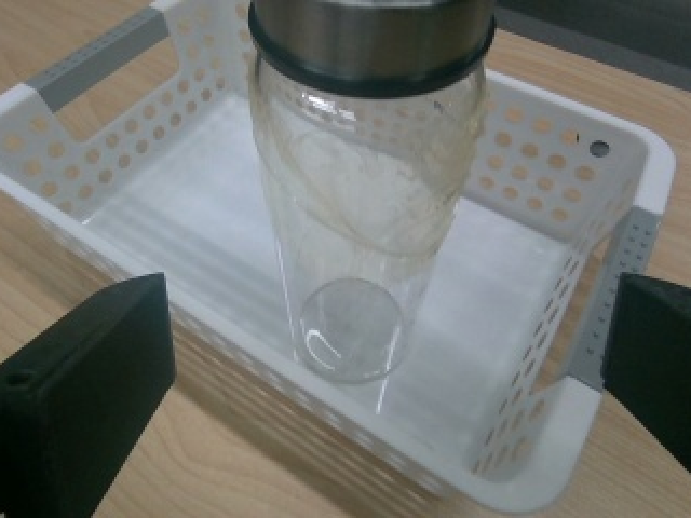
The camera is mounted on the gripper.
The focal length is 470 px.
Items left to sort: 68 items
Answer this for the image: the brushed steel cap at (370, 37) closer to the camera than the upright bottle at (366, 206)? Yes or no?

Yes

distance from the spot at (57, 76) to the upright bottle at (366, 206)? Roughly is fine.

8 in

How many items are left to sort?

There are 68 items left to sort.

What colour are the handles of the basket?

The basket's handles are grey.

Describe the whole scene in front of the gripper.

A clear container with a metallic lid stands inside a white plastic basket with perforated sides. The basket rests on a light wood-grain surface, and two dark gripper fingers reach in from the left and right edges.

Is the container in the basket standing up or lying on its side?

Standing up

